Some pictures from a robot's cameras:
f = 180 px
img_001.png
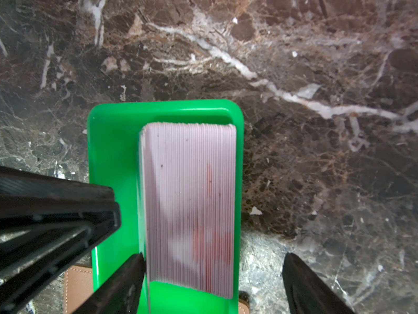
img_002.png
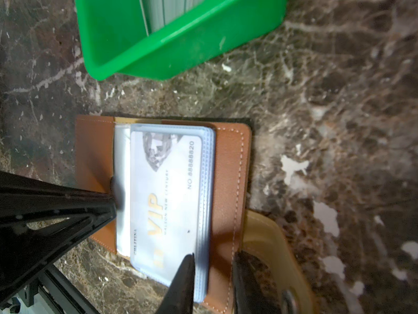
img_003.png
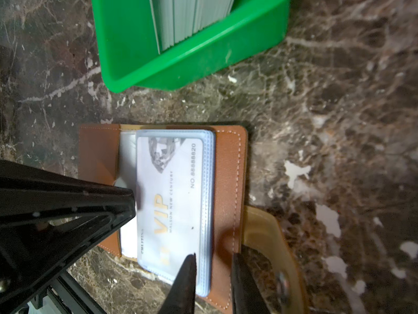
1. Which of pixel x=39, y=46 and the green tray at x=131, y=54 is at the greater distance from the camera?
Between pixel x=39, y=46 and the green tray at x=131, y=54, the more distant from the lens is pixel x=39, y=46.
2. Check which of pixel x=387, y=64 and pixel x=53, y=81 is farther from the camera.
Comparing how far pixel x=387, y=64 and pixel x=53, y=81 are from the camera, the farther is pixel x=53, y=81.
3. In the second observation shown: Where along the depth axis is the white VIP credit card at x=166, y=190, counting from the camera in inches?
The camera depth at the white VIP credit card at x=166, y=190 is 4.2 inches.
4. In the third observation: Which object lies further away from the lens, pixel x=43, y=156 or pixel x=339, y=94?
Seen from the camera, of pixel x=43, y=156 and pixel x=339, y=94 the further one is pixel x=43, y=156.
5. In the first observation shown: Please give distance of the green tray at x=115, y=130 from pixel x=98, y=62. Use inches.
Going straight from the green tray at x=115, y=130 to pixel x=98, y=62 covers 3.1 inches.
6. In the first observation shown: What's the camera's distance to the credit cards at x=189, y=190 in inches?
The distance between the lens and the credit cards at x=189, y=190 is 3.6 inches.
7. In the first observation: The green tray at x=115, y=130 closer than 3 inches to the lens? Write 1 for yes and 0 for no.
0
